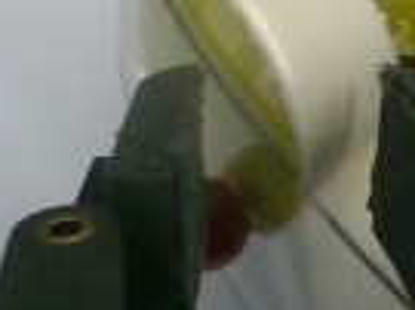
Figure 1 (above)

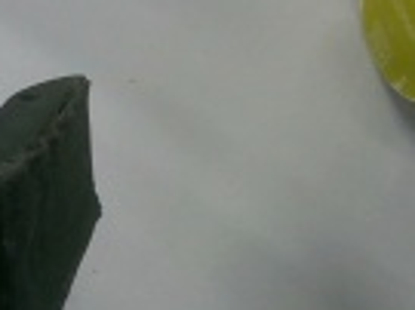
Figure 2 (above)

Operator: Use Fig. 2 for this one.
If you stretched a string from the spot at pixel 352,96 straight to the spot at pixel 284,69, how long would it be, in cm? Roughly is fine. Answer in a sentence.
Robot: The segment joining the spot at pixel 352,96 and the spot at pixel 284,69 has a length of 2 centimeters.
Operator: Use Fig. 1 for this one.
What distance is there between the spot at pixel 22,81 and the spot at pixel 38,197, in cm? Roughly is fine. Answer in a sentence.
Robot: The distance separating the spot at pixel 22,81 and the spot at pixel 38,197 is roughly 5 centimeters.
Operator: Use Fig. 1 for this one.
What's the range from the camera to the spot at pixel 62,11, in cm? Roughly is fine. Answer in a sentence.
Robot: The range from the camera to the spot at pixel 62,11 is 30 centimeters.
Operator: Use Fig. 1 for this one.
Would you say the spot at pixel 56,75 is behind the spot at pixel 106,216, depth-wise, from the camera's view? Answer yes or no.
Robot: Yes
